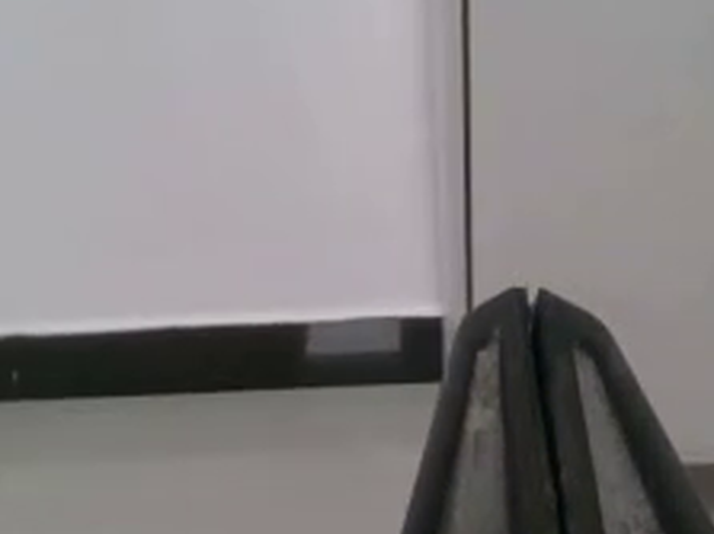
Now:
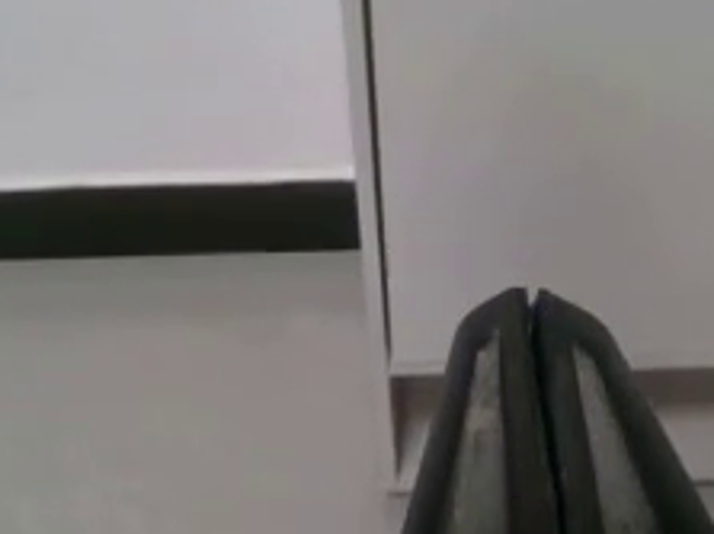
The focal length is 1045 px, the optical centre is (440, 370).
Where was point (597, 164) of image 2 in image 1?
[660, 271]
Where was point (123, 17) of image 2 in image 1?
[222, 174]
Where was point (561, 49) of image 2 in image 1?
[631, 171]
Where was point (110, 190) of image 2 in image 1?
[199, 329]
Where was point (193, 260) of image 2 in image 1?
[271, 393]
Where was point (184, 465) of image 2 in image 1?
out of view
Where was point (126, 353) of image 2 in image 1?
[213, 476]
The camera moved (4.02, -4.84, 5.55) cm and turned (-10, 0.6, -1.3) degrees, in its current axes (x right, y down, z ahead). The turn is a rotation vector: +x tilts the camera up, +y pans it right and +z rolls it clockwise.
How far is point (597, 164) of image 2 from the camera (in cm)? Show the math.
In image 1: (660, 271)
Lens distortion: small
Without the rotation = (660, 271) rotated by (10, -0.6, 1.3) degrees = (660, 88)
Parallax in y = 88 - 164 = -76 px
Pixels from centre = 88 - 370 = -282 px
Depth = (focal length × move down - pixels from centre × move ahead) / parallax = (1045 × (-4.84) - (-282) × 5.55) / (-76) = (-5057.8 - (-1565.1)) / (-76) = -3492.7 / (-76) = 46.0 cm
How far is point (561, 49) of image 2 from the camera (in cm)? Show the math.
In image 1: (631, 171)
Lens distortion: small
Without the rotation = (631, 171) rotated by (10, -0.6, 1.3) degrees = (636, -21)
Parallax in x = 636 - 561 = 75 px
Pixels from centre = 636 - 440 = 196 px
Depth = (focal length × move right - pixels from centre × move ahead) / parallax = (1045 × 4.02 - 196 × 5.55) / 75 = (4200.9 - 1087.8) / 75 = 3113.1 / 75 = 41.5 cm
